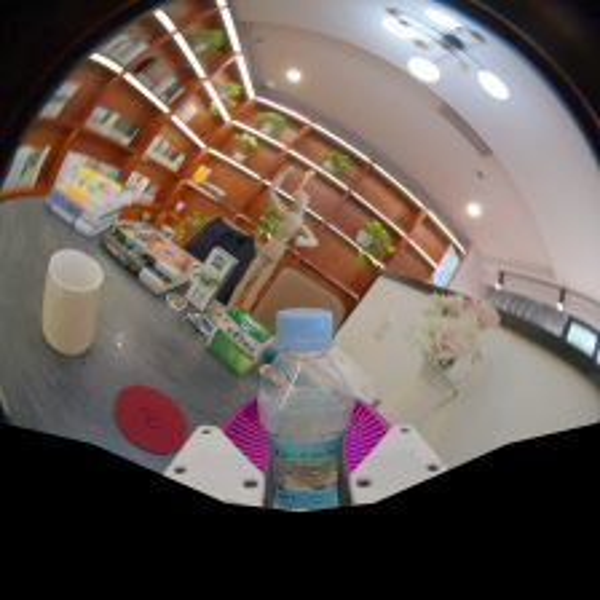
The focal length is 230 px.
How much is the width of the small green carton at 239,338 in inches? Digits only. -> 3.3
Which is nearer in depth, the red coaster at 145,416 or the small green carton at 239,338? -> red coaster
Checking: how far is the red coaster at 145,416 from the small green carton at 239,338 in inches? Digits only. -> 8.1
